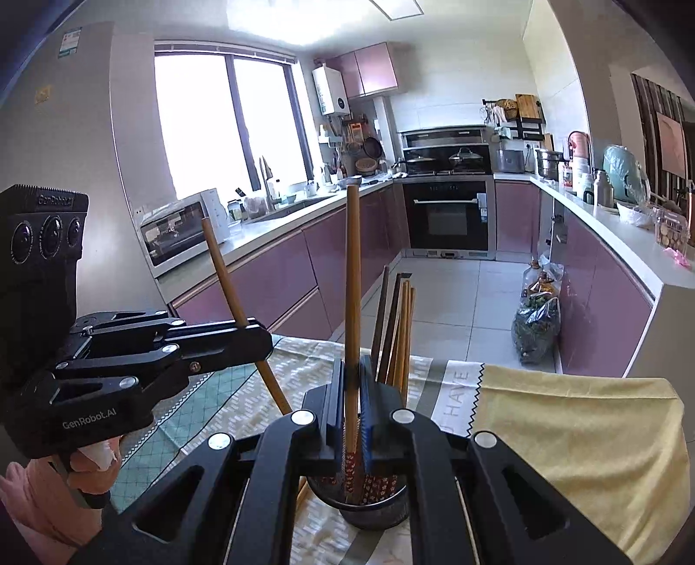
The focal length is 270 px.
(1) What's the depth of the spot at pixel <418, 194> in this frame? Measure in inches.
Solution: 87 inches
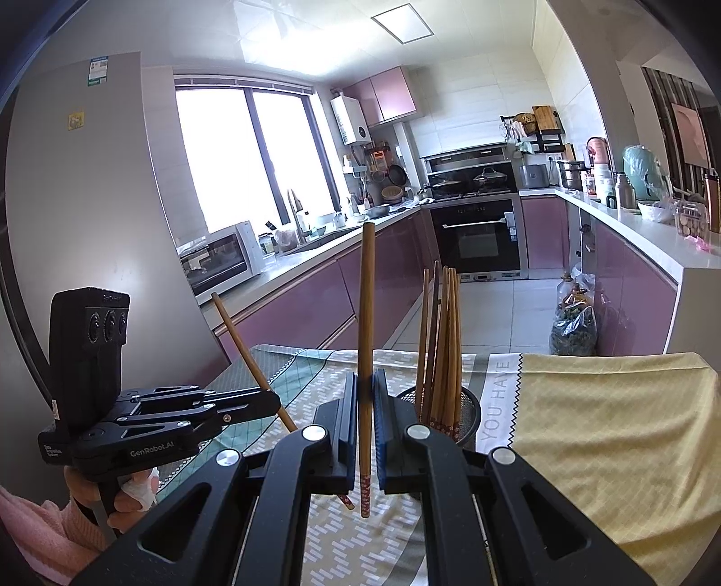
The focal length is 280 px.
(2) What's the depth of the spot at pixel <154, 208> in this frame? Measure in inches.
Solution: 21 inches
